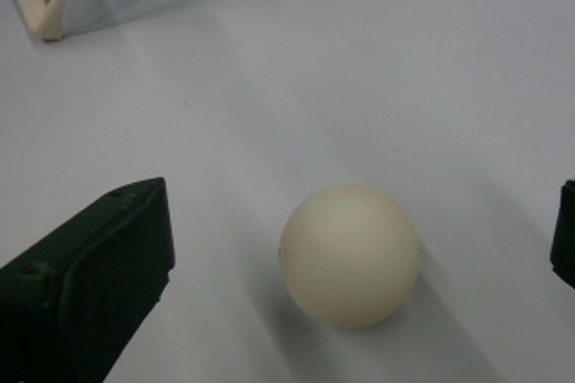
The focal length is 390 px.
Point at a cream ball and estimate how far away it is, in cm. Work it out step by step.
Position in the image: (349, 255)
Edge pixels: (318, 194), (381, 320)
Apparent span = √((381 - 318)² + (320 - 194)²) = 141 px
Physical span ≈ 3.7 cm
Depth = focal length × physical span / apparent span = 390 × 3.7 / 141 = 10.2 cm
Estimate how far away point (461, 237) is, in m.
0.136
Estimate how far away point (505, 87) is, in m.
0.173
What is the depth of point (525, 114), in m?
0.165
